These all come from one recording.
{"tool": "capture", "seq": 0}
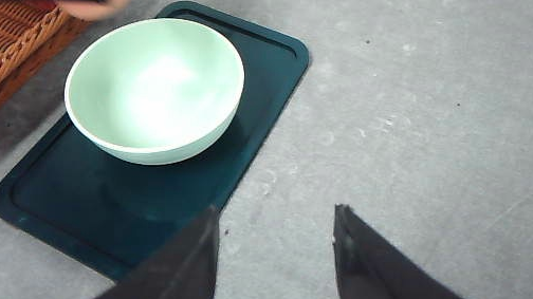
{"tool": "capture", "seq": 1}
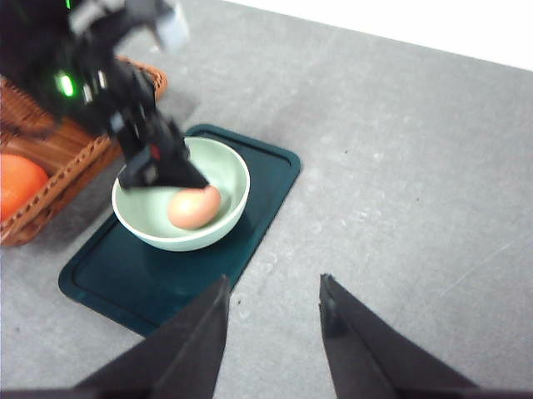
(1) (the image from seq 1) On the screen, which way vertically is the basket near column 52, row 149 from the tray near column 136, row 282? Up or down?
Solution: Up
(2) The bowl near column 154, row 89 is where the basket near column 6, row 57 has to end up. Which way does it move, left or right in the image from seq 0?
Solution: Right
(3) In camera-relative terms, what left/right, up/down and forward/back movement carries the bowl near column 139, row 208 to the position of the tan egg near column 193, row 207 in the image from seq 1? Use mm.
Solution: Right by 60 millimetres, up by 1 millimetre, back by 16 millimetres
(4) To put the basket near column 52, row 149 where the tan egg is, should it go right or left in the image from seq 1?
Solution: Right
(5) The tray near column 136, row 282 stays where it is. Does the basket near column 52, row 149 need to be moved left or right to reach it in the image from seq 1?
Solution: Right
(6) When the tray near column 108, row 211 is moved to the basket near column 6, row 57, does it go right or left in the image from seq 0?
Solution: Left
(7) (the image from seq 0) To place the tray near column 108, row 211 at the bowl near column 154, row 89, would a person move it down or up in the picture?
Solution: Up
